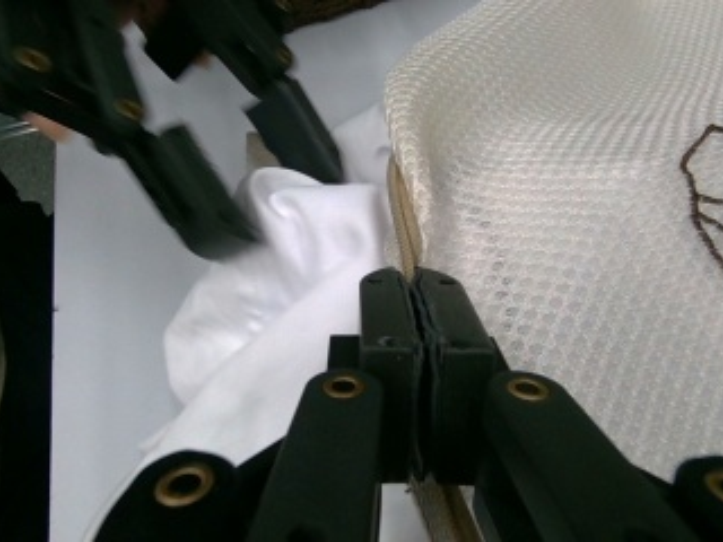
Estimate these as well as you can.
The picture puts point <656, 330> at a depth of 18.2 cm.
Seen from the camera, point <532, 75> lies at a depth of 21.2 cm.
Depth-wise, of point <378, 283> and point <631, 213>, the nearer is point <378, 283>.
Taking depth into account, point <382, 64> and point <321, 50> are 4.2 cm apart.
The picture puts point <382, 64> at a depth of 29.6 cm.
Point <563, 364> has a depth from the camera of 17.2 cm.
